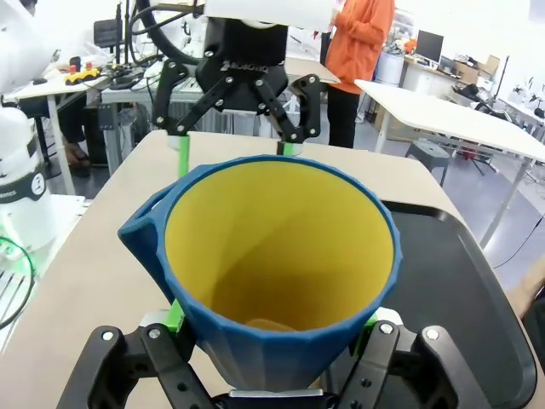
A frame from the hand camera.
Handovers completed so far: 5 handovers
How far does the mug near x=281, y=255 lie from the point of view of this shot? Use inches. 5.6
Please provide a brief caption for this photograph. Robotic grippers work at a table in a busy laboratory.
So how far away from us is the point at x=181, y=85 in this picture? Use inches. 54.2
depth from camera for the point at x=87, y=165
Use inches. 81.8
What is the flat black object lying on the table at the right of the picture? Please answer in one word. Tray
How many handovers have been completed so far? So far, 5 handovers have been completed.
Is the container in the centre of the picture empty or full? The container appears to be empty.
